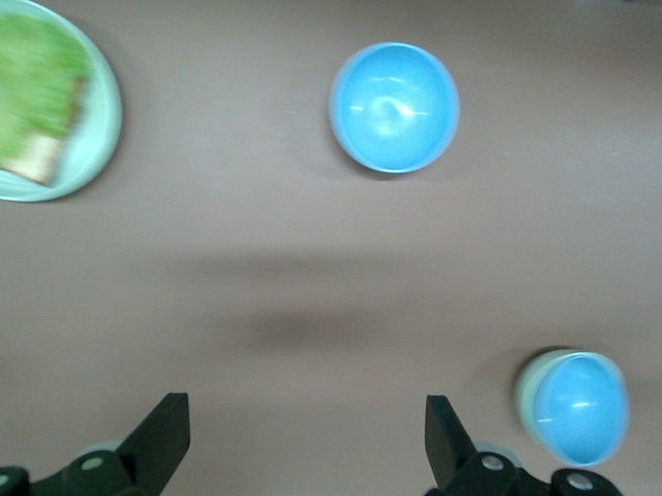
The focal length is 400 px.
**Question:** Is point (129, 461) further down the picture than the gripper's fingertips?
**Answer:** Yes.

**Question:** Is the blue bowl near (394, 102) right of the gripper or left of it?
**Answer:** Right.

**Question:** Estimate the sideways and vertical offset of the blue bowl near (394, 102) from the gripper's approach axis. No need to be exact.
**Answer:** 81 mm right, 212 mm up.

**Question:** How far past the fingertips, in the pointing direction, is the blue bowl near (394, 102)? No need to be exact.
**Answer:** 329 mm.

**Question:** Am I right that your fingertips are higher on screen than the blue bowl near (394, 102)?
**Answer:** No.

